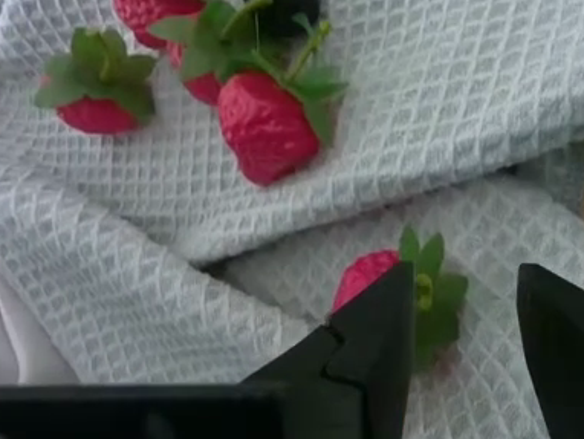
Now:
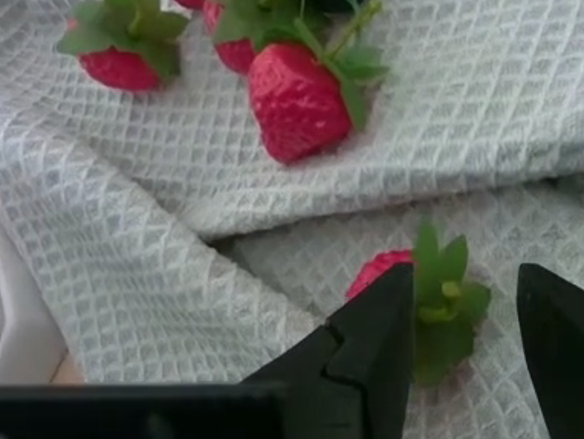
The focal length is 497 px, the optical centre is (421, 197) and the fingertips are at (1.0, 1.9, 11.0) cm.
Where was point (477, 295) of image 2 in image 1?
[454, 284]
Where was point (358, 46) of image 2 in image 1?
[316, 66]
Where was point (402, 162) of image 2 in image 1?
[369, 171]
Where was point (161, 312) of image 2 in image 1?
[166, 340]
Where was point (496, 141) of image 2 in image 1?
[451, 140]
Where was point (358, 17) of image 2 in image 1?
[313, 39]
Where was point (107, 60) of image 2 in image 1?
[83, 109]
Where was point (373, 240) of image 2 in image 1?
[356, 245]
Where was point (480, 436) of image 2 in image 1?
[473, 413]
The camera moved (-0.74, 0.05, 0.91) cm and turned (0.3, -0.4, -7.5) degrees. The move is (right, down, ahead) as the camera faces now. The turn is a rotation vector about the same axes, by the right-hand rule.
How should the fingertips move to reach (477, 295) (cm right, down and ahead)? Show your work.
Same point in image 1: (454, 284)
Lens distortion: small
Corrected for the turn = (454, 284) rotated by (-0.3, 0.4, 7.5) degrees = (446, 291)
Shift in x = 446 - 477 = -31 px
Pixels from centre = 446 - 421 = 25 px
Depth = (focal length * move right - pixels from centre * move ahead) / shift = (497 * (-0.74) - 25 * 0.91) / (-31) = (-367.78 - 22.75) / (-31) = -390.53 / (-31) = 12.6 cm
Right of the camera = (x - centre x) * depth / focal length = (477 - 421) * 12.6 / 497 = 1.4 cm
Down from the camera = (y - centre y) * depth / focal length = (295 - 197) * 12.6 / 497 = 2.5 cm
From the fingertips = (right, down, depth) - fingertips = (1.4, 2.5, 12.6) - (1.0, 1.9, 11.0) = (0.4, 0.6, 1.6) cm
Between the fingers? maybe
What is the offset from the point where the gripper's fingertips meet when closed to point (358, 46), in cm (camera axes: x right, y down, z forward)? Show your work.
Same point in image 1: (316, 66)
Lens distortion: small
Corrected for the turn = (316, 66) rotated by (-0.3, 0.4, 7.5) degrees = (338, 57)
Shift in x = 338 - 358 = -20 px
Pixels from centre = 338 - 421 = -83 px
Depth = (focal length * move right - pixels from centre * move ahead) / shift = (497 * (-0.74) - (-83) * 0.91) / (-20) = (-367.78 - (-75.53)) / (-20) = -292.25 / (-20) = 14.6 cm
Right of the camera = (x - centre x) * depth / focal length = (358 - 421) * 14.6 / 497 = -1.9 cm
Down from the camera = (y - centre y) * depth / focal length = (46 - 197) * 14.6 / 497 = -4.4 cm
From the fingertips = (right, down, depth) - fingertips = (-1.9, -4.4, 14.6) - (1.0, 1.9, 11.0) = (-2.9, -6.3, 3.6) cm
Between the fingers? no
